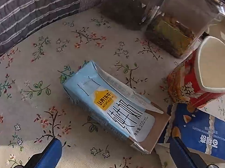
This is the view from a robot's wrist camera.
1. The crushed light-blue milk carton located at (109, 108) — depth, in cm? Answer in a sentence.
Relative to the camera, the crushed light-blue milk carton located at (109, 108) sits at a depth of 14.7 centimeters.
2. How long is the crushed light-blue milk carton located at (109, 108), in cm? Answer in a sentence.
Measured along its longest side, the crushed light-blue milk carton located at (109, 108) is about 11.3 centimeters.
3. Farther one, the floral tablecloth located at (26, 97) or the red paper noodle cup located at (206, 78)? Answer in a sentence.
Of the floral tablecloth located at (26, 97) and the red paper noodle cup located at (206, 78), the more distant from the viewpoint is the red paper noodle cup.
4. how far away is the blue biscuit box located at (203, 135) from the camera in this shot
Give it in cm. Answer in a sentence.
From where the picture was taken, the blue biscuit box located at (203, 135) is about 13.7 centimeters away.
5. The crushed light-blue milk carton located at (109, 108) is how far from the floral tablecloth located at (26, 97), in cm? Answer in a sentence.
The 3D distance between the floral tablecloth located at (26, 97) and the crushed light-blue milk carton located at (109, 108) comes to 11.2 centimeters.
